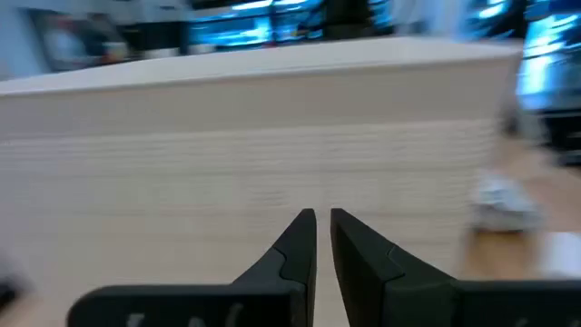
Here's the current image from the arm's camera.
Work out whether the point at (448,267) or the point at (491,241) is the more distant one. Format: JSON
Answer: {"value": "point at (491,241)"}
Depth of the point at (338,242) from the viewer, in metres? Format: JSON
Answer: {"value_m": 0.093}
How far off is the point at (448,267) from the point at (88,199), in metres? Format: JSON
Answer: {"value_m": 0.216}
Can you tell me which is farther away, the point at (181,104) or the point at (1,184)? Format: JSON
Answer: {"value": "point at (1,184)"}
